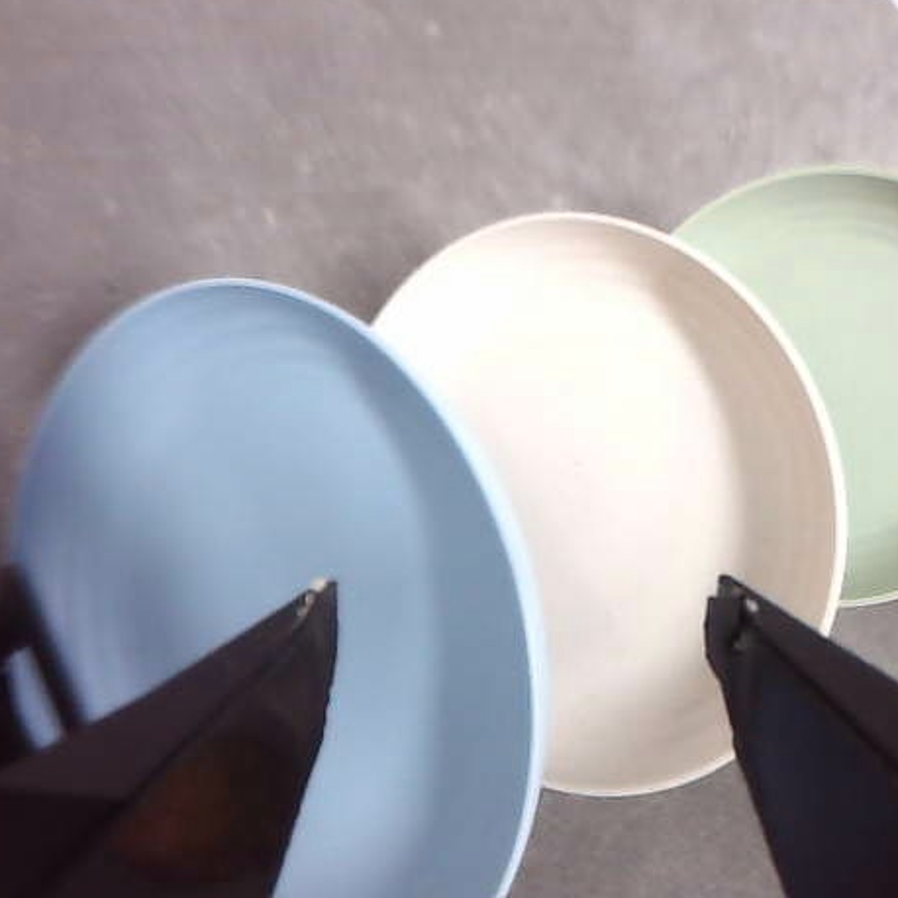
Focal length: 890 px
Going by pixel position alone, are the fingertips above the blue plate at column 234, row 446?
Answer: no
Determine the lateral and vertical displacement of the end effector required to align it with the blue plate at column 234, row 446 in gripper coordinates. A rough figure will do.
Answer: 9 cm to the left, 3 cm down
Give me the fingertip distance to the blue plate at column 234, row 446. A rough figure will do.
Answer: 17 cm
